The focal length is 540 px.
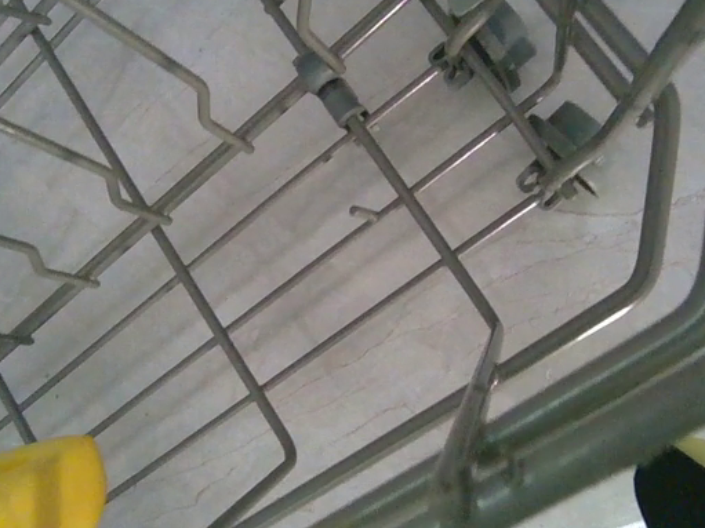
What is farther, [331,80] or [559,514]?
[559,514]

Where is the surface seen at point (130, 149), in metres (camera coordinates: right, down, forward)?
(-0.106, -0.055, 0.259)

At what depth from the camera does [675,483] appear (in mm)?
82

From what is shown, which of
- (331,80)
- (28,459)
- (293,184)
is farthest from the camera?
(293,184)

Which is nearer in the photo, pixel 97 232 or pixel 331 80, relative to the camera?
pixel 331 80

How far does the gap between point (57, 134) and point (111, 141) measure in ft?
0.111

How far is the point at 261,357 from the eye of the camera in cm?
23.9

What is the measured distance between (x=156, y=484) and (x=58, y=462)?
19.7 cm

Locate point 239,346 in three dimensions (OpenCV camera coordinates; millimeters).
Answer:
(-50, 37, 242)

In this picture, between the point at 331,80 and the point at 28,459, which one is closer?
the point at 28,459

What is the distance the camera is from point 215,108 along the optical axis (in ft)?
0.798

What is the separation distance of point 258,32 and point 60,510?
20.7cm

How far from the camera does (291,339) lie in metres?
0.234

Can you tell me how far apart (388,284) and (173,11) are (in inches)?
6.34

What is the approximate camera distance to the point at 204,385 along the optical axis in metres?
0.248

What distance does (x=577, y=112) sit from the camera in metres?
0.179

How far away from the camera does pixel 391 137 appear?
0.219 metres

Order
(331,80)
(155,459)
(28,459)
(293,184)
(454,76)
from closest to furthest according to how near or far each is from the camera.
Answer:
(28,459), (331,80), (454,76), (293,184), (155,459)

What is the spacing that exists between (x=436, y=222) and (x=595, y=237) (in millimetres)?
58

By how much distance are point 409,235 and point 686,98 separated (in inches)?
4.29

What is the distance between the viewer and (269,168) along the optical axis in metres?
0.236

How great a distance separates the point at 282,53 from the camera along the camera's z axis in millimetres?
233

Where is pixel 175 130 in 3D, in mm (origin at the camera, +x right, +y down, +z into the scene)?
(-81, -62, 250)
